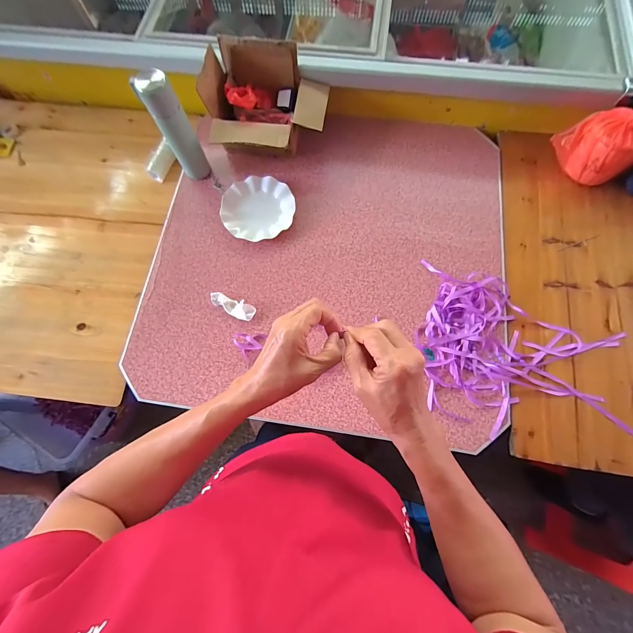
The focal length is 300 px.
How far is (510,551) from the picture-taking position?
290 millimetres

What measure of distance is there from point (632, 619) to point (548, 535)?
1.096 feet

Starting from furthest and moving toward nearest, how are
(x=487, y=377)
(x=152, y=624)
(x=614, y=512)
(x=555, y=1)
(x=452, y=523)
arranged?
(x=555, y=1)
(x=614, y=512)
(x=487, y=377)
(x=452, y=523)
(x=152, y=624)

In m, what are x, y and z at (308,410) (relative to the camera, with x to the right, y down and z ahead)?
(-0.017, 0.198, 0.637)

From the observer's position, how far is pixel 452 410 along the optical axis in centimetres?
62.6

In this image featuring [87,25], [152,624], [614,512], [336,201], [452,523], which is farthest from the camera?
[87,25]

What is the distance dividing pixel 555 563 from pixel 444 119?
1.575m

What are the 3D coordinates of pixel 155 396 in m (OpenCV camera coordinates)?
(-0.350, 0.174, 0.656)

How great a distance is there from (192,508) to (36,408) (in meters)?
1.482

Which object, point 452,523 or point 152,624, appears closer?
point 152,624

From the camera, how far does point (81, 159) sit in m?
0.849

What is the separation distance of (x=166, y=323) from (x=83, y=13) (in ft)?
5.896

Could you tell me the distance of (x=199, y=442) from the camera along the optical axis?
330mm

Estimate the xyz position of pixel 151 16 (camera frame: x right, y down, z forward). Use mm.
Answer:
(-416, -756, 761)

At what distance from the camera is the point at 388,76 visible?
76.6cm

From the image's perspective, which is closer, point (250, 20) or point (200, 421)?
point (200, 421)

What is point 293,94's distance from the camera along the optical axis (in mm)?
750

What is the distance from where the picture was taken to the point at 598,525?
911mm

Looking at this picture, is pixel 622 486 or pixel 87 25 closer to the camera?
pixel 622 486

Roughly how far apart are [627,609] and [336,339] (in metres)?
1.584

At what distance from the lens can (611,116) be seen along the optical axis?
0.671m

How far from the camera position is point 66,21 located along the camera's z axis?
139.3 cm

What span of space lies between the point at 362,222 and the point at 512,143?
47.8cm
